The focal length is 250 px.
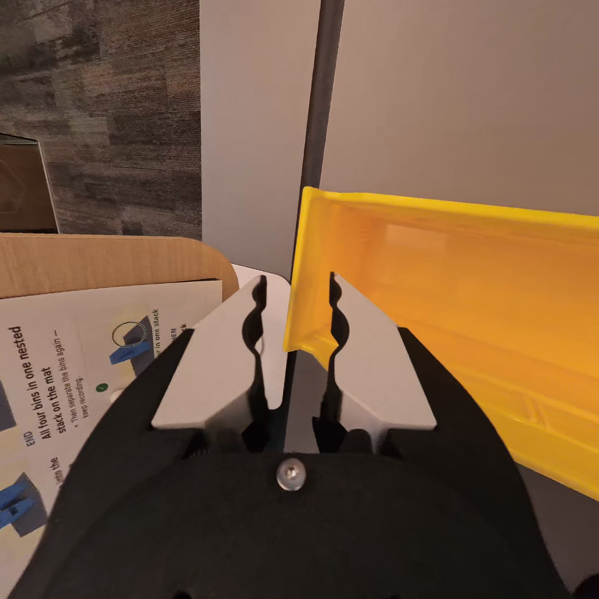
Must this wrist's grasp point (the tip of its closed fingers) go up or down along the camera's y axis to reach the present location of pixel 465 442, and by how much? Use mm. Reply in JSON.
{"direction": "down", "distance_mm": 48}

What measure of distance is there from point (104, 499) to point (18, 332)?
0.451ft

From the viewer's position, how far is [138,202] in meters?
1.466

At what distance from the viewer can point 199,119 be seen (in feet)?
3.738

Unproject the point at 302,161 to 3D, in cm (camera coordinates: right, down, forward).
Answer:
(0.4, -15.7, 28.7)

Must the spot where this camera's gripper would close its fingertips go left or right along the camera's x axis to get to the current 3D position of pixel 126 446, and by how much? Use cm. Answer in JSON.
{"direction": "left", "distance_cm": 4.0}

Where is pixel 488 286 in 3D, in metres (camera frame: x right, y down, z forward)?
(0.162, -0.011, 0.214)

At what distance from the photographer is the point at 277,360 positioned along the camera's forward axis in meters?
0.376

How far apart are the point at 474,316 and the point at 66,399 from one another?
31.2cm

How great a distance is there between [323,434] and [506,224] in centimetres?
35.5

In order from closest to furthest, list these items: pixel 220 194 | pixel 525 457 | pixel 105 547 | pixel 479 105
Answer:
pixel 105 547
pixel 525 457
pixel 479 105
pixel 220 194

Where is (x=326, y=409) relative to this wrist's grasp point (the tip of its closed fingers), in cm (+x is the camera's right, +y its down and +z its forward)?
(3.9, 17.2, 20.9)

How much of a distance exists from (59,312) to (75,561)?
14.5 centimetres

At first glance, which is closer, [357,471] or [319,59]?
[357,471]

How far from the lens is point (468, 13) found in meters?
0.199

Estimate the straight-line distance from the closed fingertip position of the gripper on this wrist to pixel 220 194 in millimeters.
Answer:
258

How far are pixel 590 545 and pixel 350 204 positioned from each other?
1.394ft

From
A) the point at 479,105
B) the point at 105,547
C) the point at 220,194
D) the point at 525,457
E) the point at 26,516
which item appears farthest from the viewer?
the point at 220,194

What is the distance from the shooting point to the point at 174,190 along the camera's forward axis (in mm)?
1319

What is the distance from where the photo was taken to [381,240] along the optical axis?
0.800 ft

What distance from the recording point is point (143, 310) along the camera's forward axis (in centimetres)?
17.0

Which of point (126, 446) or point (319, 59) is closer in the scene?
point (126, 446)

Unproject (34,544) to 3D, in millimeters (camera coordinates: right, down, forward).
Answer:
(-182, 168, 172)

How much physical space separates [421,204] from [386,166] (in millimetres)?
165

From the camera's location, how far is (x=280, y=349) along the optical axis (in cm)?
36.8

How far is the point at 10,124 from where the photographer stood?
6.075 ft

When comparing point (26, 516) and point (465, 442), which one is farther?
point (26, 516)
